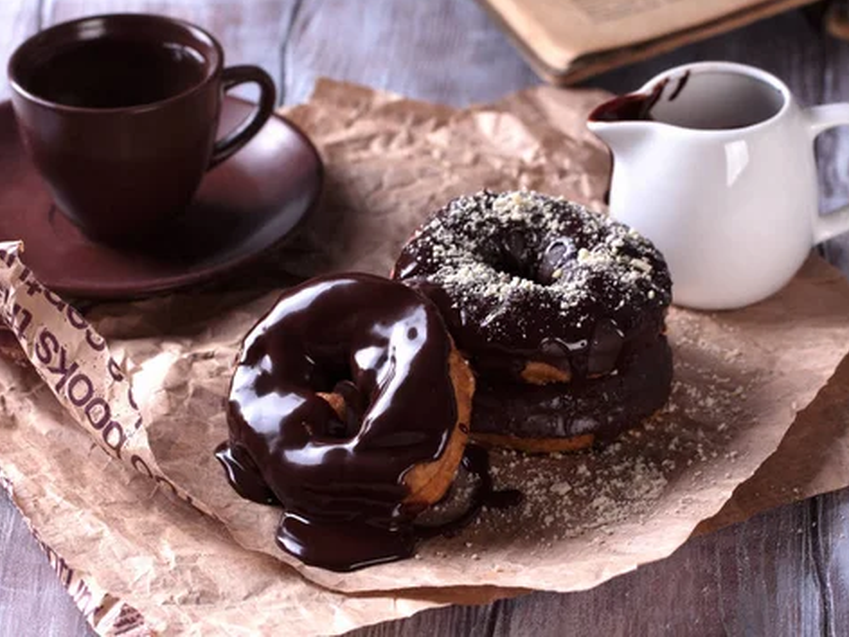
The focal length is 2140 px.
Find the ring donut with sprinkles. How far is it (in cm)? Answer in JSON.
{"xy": [545, 306], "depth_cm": 64.6}
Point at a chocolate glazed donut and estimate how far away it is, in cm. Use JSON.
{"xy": [348, 418], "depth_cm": 62.8}
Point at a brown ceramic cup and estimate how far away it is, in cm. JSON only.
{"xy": [126, 117], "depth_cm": 69.7}
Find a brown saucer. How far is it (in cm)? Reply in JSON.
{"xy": [105, 270], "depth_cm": 72.0}
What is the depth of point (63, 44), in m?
0.727
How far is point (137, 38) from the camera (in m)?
0.733
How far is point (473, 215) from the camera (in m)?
0.689
